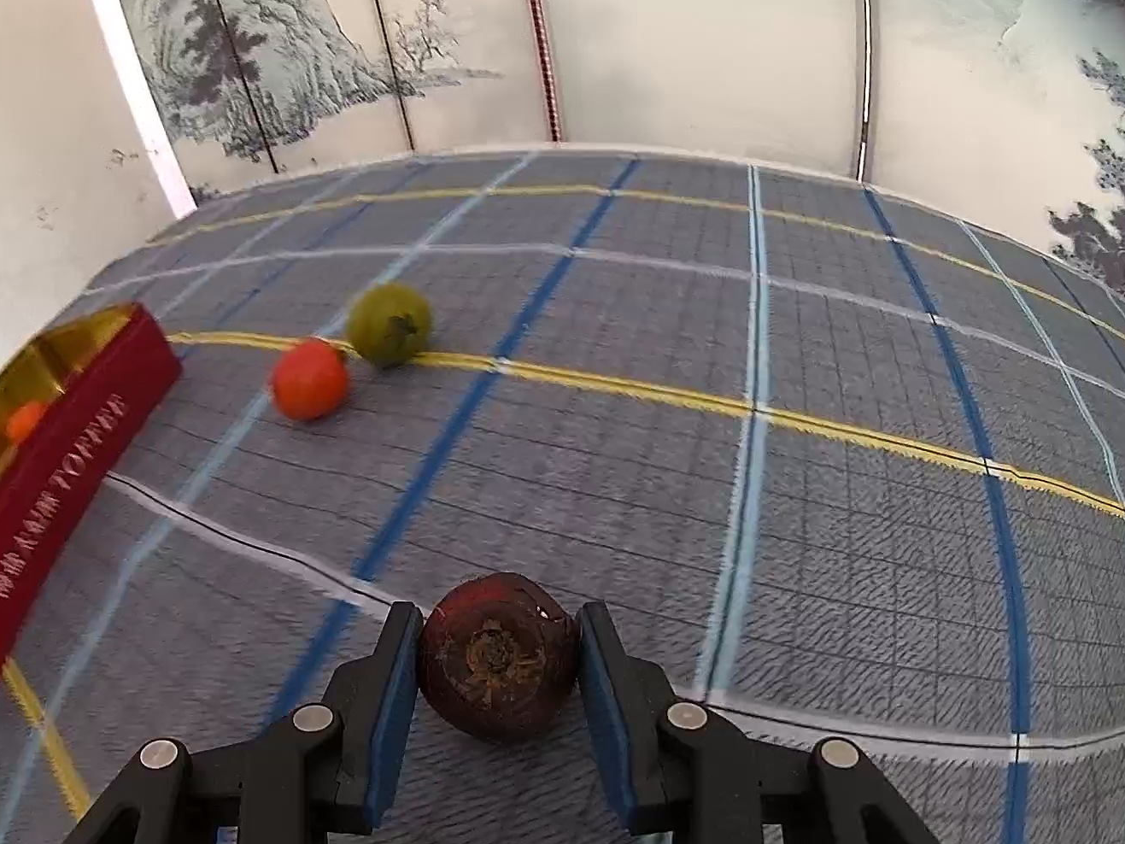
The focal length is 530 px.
* **grip width for the green fruit at (389, 320):** 0.036 m
